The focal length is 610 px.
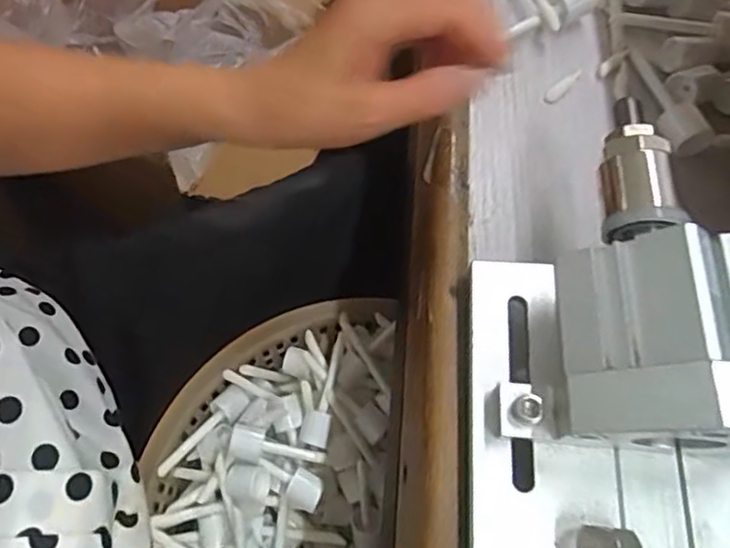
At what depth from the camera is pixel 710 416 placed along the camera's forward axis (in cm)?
19.2

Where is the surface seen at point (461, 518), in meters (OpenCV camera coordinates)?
(0.035, 0.092, 0.249)

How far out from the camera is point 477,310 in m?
0.273

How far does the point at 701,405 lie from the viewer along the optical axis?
19.4cm

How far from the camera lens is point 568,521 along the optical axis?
0.243 m

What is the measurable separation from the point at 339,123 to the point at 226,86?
5.6cm

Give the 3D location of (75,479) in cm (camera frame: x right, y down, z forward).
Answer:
(-12.5, 8.6, 25.9)

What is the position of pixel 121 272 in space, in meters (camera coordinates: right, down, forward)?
(-0.175, -0.003, 0.422)

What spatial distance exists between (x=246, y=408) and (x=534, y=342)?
0.239 m

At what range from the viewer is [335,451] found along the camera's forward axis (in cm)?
41.6

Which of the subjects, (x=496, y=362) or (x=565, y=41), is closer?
(x=496, y=362)

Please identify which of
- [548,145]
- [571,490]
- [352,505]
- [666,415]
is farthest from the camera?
[352,505]

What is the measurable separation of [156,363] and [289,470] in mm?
115

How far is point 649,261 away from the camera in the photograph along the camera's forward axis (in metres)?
0.218

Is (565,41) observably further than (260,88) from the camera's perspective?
Yes

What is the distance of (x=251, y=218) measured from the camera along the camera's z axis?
43.3cm

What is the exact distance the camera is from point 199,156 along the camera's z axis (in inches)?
33.23

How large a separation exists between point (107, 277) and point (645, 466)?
0.343 m

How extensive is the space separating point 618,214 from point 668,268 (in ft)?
0.117

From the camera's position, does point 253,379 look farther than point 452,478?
Yes

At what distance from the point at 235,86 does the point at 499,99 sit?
0.511 ft

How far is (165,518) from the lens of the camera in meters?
0.400

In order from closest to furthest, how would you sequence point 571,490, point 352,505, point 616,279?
point 616,279
point 571,490
point 352,505
